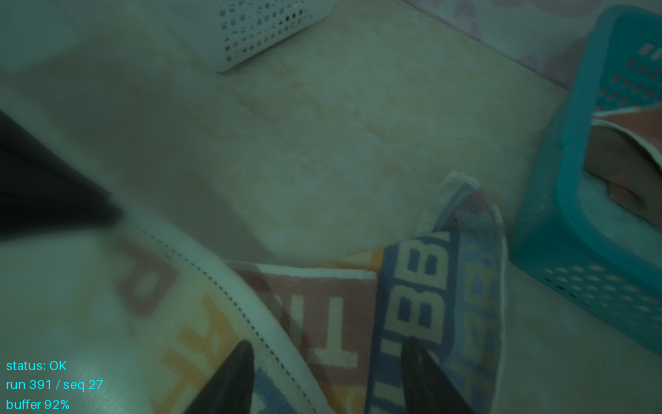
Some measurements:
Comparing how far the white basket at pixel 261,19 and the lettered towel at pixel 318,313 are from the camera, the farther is the white basket.
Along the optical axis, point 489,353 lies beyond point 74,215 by 0.072 metres.
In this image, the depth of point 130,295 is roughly 0.167 metres.
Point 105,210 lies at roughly 0.146 metres from the camera.
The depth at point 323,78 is 0.323 metres.
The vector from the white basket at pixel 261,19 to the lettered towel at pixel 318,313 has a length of 0.282 metres.
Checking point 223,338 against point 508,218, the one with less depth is point 223,338.
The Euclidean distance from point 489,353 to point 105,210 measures 0.283 metres.
